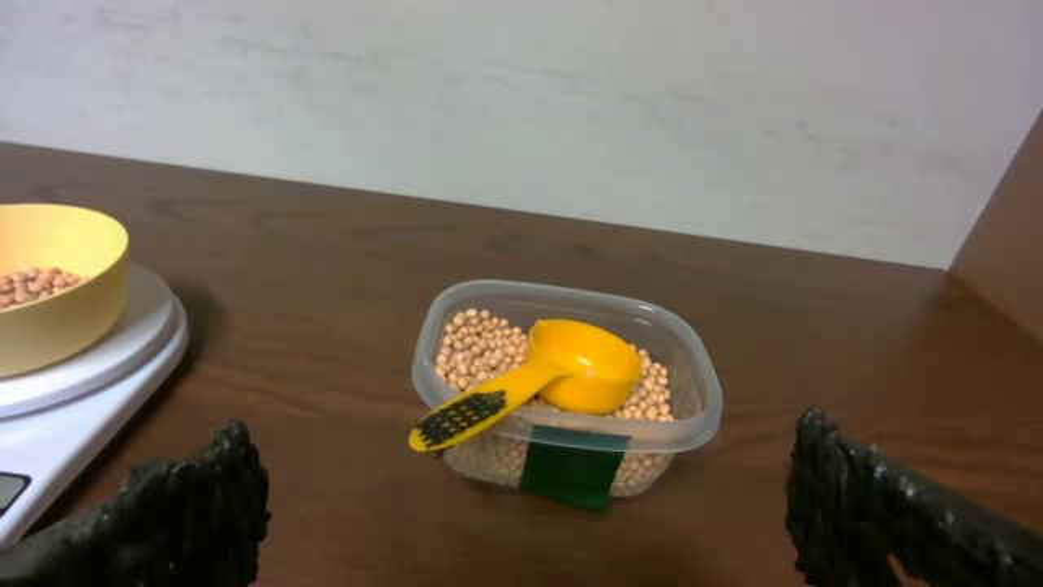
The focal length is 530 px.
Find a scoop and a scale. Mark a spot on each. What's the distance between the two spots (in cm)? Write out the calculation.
Scoop: pixel (580, 367), depth ≈ 28.6 cm
Scale: pixel (70, 401), depth ≈ 27.0 cm
Gap in the image plane ≈ 26.5 cm
Depth gap = 28.6 - 27.0 = 1.6 cm
Distance = √(gap in the image plane² + depth gap²) = √(26.5² + 1.6²) = 26.5 cm
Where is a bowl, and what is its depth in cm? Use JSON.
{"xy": [62, 237], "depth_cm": 31.2}
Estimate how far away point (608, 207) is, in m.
0.611
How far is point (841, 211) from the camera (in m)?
0.609
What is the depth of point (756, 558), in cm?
26.9
